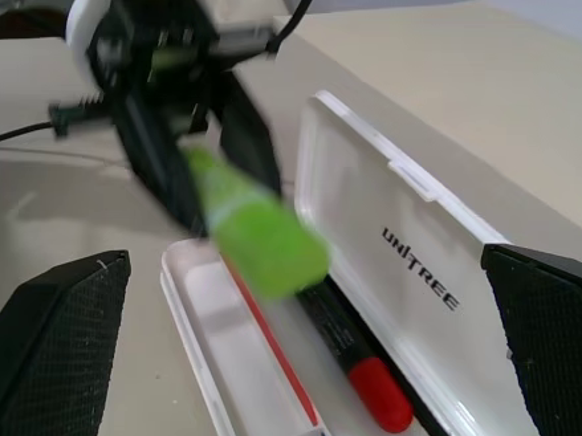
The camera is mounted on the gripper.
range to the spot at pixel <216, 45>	214 millimeters
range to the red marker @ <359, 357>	247 millimeters
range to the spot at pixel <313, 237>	175 millimeters
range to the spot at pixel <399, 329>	262 millimeters
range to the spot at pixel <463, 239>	201 millimeters
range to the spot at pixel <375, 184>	248 millimeters
